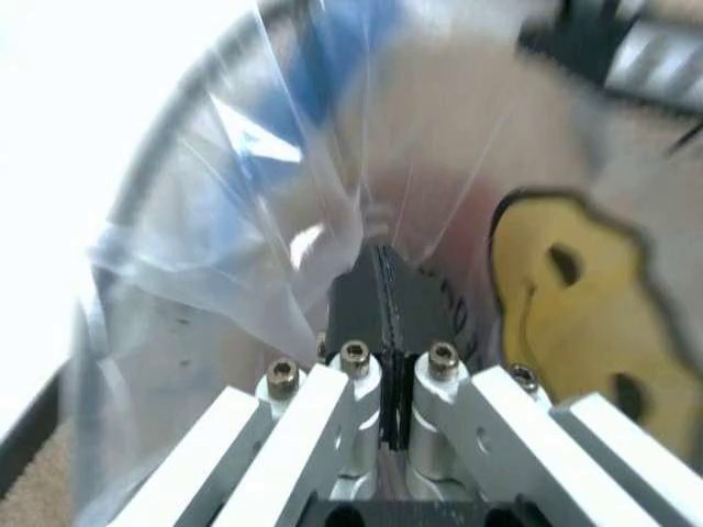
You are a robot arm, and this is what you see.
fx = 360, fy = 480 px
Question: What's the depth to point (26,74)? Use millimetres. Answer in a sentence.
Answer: Point (26,74) sits 256 mm from the camera.

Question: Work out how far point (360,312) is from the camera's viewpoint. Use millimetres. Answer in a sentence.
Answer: Looking through the camera, point (360,312) is about 107 mm away.

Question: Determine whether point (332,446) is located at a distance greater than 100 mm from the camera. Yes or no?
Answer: no

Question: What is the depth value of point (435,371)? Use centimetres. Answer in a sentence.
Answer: Point (435,371) sits 8.6 cm from the camera.

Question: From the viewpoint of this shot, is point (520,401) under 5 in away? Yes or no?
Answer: yes

